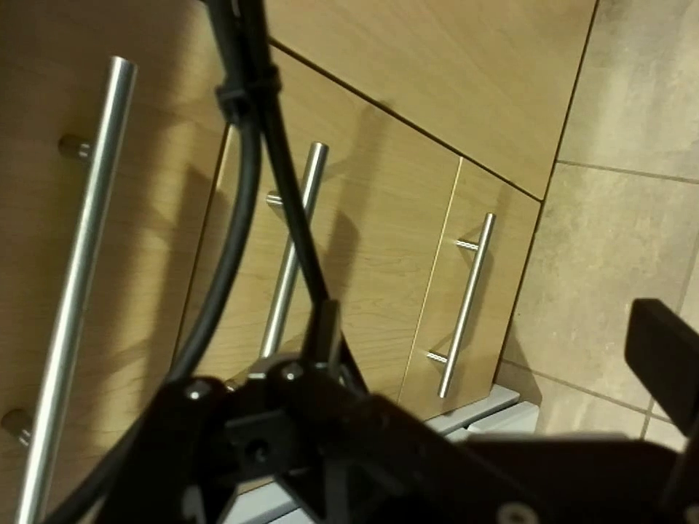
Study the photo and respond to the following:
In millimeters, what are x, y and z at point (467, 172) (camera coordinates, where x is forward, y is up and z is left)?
(619, 106, -138)

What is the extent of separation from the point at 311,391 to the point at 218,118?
234 mm

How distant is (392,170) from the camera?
0.481 meters

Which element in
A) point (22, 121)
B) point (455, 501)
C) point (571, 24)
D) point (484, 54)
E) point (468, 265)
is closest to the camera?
point (455, 501)

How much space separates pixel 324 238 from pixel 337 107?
9.8 cm

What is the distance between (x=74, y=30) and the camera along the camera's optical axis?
237 mm

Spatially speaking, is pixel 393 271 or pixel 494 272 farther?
pixel 494 272

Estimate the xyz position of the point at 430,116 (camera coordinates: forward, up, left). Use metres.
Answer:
(0.520, 0.143, -0.080)

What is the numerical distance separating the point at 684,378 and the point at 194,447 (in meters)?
0.113

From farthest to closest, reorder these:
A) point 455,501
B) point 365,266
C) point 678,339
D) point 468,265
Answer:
point 468,265 → point 365,266 → point 678,339 → point 455,501

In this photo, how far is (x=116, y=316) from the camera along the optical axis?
0.918 feet

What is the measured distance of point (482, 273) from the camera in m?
0.738

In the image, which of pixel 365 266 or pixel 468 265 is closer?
pixel 365 266

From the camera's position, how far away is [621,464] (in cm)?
8.7

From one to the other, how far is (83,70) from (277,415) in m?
0.203

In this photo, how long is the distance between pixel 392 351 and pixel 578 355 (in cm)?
50.4

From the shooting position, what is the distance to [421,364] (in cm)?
63.8

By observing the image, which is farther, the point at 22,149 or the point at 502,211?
the point at 502,211

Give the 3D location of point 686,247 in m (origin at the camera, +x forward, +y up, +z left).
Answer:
(0.824, 0.024, -0.542)

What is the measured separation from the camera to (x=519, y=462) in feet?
0.286

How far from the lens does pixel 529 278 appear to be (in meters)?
0.983

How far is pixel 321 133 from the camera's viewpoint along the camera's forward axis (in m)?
0.387

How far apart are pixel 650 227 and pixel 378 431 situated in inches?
36.33
